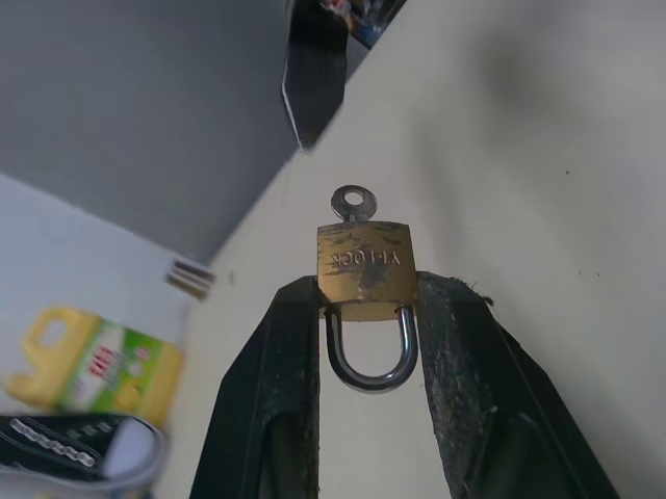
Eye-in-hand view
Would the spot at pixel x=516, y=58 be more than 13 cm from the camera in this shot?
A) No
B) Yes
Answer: B) Yes
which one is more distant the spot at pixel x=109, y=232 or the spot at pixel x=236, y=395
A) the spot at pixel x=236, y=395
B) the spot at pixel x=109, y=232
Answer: B) the spot at pixel x=109, y=232
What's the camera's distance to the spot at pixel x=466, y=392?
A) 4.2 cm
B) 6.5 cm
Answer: B) 6.5 cm
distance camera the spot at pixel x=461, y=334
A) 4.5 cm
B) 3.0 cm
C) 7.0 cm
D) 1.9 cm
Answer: C) 7.0 cm
